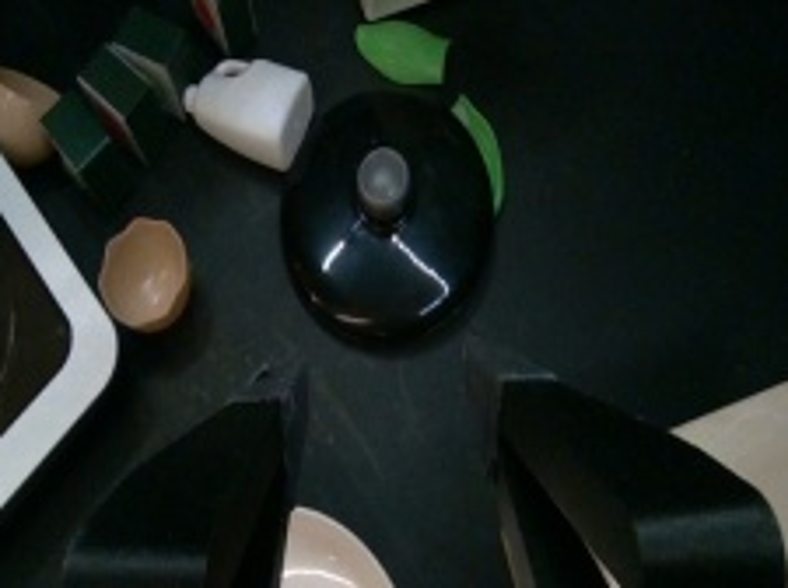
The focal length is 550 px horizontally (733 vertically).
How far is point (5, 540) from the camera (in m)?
0.237
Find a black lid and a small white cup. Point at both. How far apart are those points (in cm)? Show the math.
Black lid: pixel (386, 211), depth ≈ 25.6 cm
Small white cup: pixel (260, 110), depth ≈ 27.3 cm
Gap in the image plane ≈ 7.4 cm
Depth gap = 27.3 - 25.6 = 1.7 cm
Straight-line distance = √(gap in the image plane² + depth gap²) = √(7.4² + 1.7²) = 7.6 cm
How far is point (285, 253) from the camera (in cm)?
27.1
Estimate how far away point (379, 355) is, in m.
0.258
